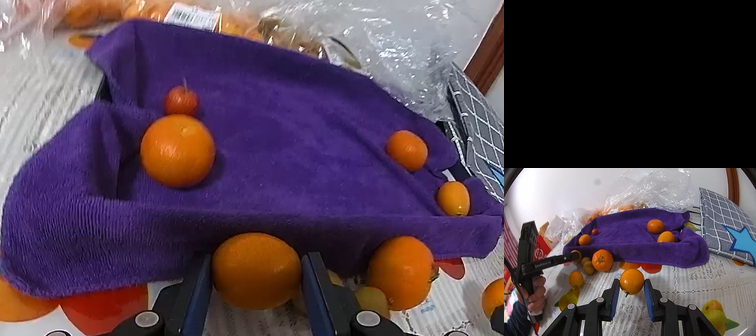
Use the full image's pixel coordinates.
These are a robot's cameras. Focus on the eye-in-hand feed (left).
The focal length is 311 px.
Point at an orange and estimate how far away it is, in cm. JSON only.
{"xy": [256, 271], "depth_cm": 10.9}
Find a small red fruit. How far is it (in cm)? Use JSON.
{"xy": [181, 100], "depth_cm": 19.5}
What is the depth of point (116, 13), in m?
0.292
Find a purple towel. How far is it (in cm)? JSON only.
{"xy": [291, 144], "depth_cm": 23.1}
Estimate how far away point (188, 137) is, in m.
0.153
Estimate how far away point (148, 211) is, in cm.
11.0
